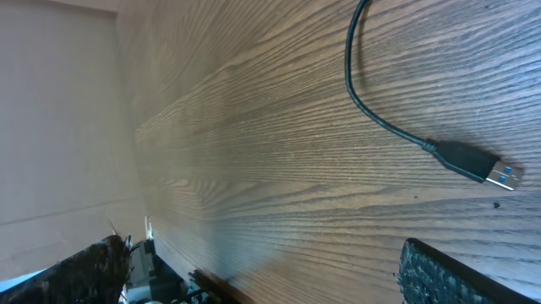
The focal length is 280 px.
**How wide does the USB plug located at (474, 163) measure in inches?**
0.7 in

